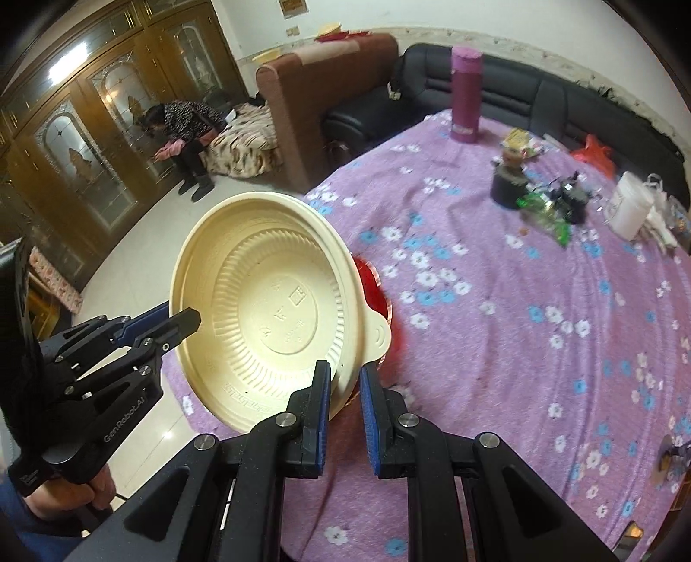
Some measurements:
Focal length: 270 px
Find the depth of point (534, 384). 223 millimetres or so.
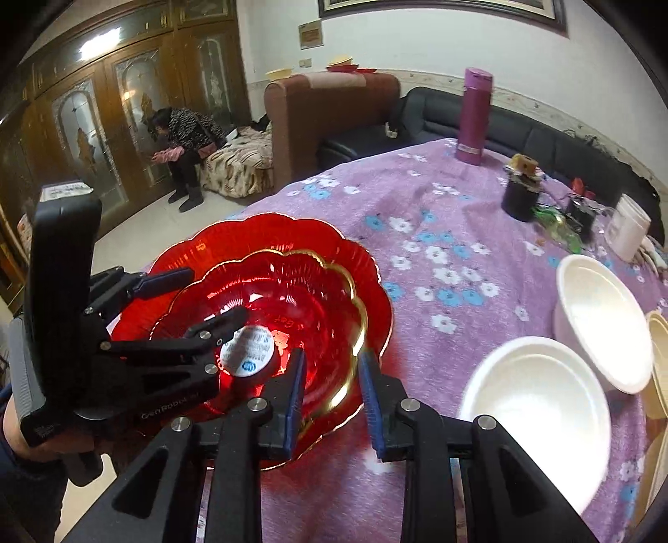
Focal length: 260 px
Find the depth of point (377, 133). 1314 millimetres or so.
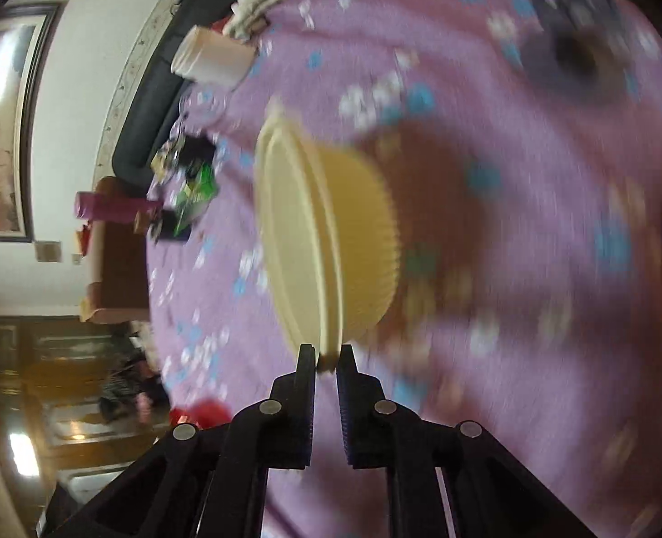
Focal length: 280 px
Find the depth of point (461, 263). 154 millimetres or so.
